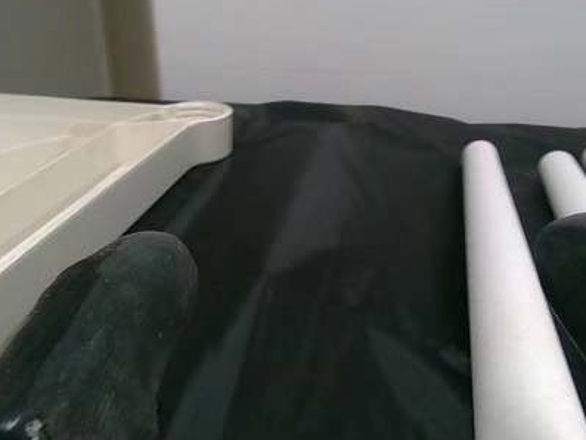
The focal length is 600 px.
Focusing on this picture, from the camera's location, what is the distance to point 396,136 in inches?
20.18

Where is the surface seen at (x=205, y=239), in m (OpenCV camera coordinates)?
(-0.049, 0.011, 0.341)

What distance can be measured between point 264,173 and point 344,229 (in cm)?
10.2

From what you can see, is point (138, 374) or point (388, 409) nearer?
point (138, 374)

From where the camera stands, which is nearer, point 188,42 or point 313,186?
point 313,186

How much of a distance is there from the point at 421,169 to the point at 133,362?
0.401 m

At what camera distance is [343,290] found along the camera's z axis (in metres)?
0.293

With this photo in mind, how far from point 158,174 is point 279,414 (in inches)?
7.99

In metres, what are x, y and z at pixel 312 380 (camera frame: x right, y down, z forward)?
(0.008, 0.062, 0.237)

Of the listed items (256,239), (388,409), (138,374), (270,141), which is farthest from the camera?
(270,141)

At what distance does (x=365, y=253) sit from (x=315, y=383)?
106 millimetres

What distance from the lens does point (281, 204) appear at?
1.252 feet

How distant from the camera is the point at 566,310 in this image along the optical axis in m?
0.091

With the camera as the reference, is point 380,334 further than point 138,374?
Yes

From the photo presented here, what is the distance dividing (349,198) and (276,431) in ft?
0.682

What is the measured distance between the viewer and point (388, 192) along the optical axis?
1.331 ft

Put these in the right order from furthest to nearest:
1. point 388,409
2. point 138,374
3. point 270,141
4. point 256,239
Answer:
point 270,141 > point 256,239 > point 388,409 > point 138,374

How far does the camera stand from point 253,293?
0.290 metres

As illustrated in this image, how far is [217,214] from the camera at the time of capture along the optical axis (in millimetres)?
369

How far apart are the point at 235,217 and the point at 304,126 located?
0.186m

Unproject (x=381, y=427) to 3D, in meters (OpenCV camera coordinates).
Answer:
(0.031, 0.072, 0.212)

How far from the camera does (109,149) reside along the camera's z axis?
41.3 cm

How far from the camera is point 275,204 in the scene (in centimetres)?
38.2
